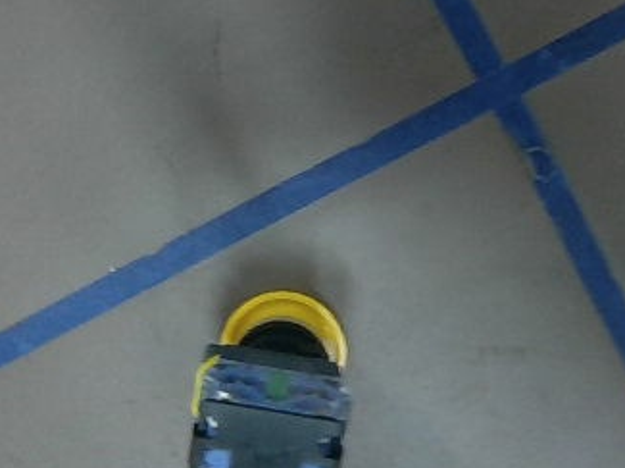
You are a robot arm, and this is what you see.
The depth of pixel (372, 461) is 306 millimetres.
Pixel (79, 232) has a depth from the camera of 286 millimetres.
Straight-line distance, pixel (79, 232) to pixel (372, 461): 121 millimetres.
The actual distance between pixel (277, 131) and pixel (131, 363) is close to 89 millimetres.
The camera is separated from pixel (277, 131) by 275 millimetres.
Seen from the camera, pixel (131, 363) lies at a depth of 298 millimetres.
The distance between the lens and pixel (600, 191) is 275 millimetres.
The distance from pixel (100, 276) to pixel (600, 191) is 159 millimetres.
